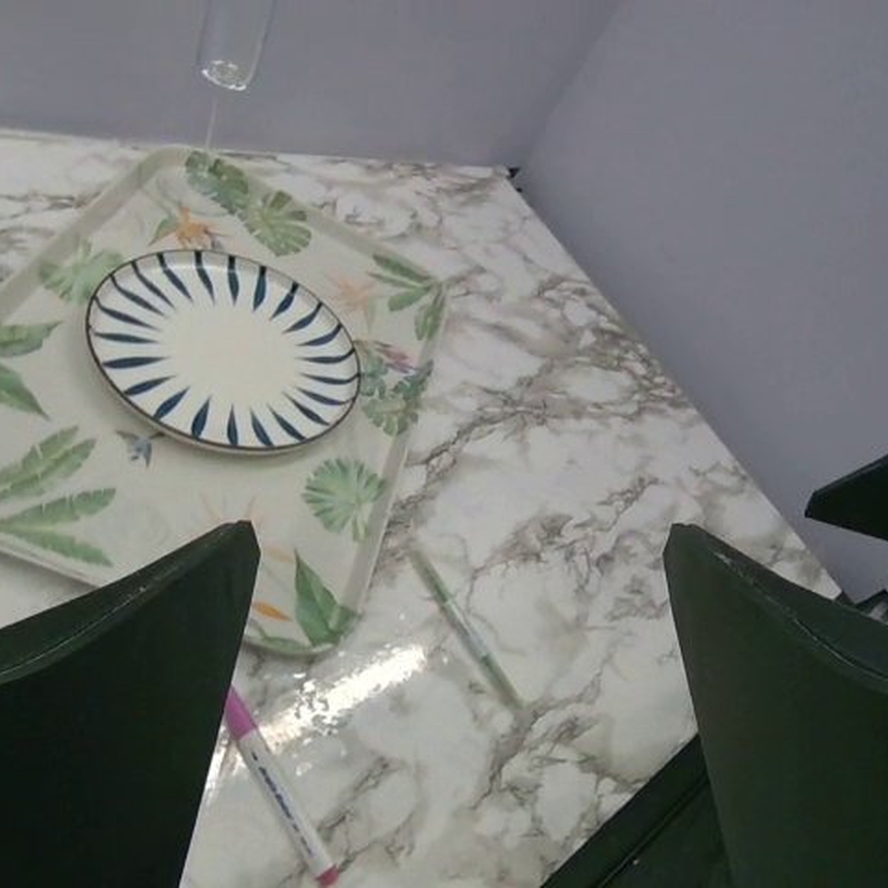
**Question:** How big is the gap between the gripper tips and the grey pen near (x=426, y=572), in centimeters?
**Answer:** approximately 40.6 centimeters

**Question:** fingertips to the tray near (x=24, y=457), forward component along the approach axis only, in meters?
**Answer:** approximately 0.202 meters

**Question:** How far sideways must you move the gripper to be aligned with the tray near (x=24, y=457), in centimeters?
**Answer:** 28.3 centimeters to the left

